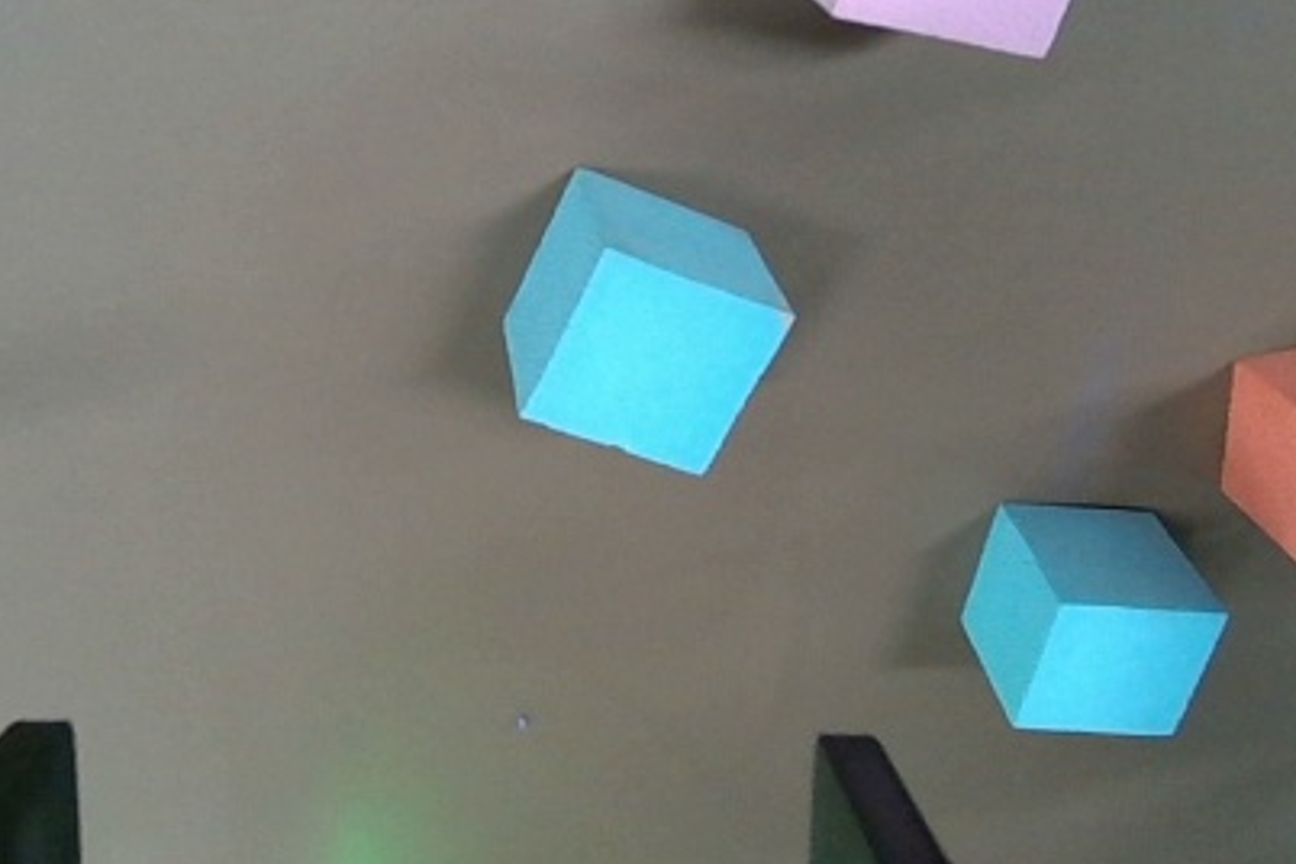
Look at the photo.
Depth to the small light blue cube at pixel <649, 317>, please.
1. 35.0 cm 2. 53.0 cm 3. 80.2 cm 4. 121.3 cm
1.
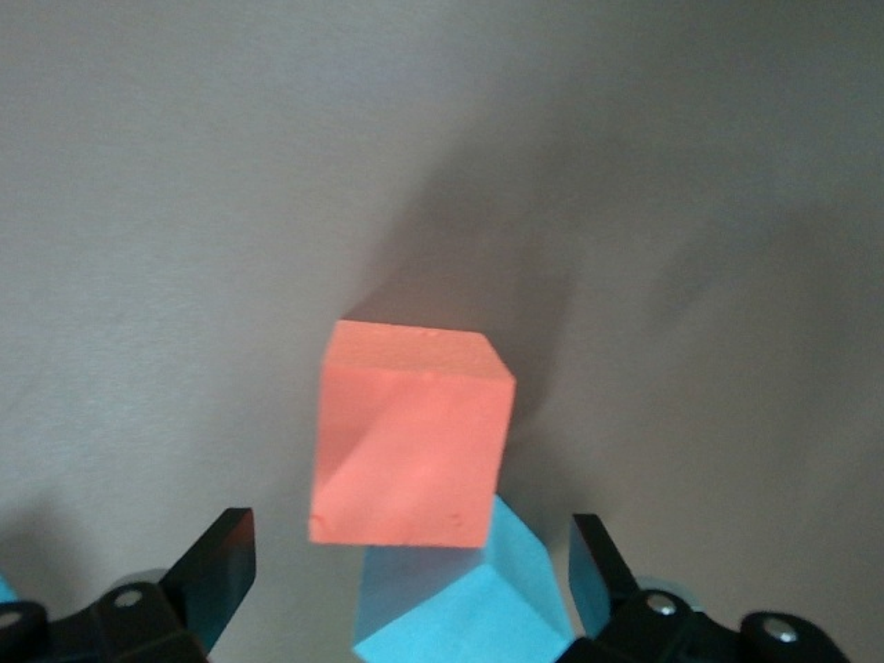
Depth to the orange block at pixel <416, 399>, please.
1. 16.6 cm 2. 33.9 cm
1.
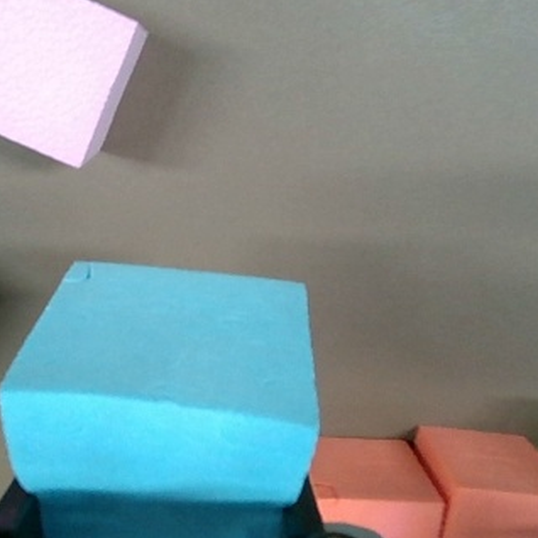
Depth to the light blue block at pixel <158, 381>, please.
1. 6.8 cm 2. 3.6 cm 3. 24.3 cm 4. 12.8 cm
4.
